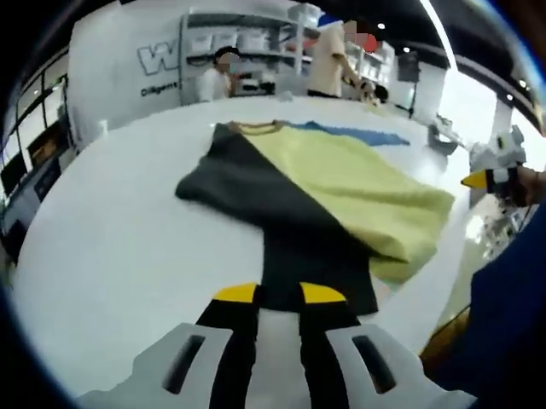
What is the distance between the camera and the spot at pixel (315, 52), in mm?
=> Roughly 1093 millimeters.
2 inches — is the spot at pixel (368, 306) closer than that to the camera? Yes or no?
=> No
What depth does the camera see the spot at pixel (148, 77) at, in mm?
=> I'd estimate 1508 millimeters.
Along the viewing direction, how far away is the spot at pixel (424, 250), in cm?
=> Somewhere near 14.0 centimeters.
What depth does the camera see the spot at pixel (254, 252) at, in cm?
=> I'd say 15.2 centimeters.
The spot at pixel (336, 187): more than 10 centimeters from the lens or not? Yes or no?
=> Yes
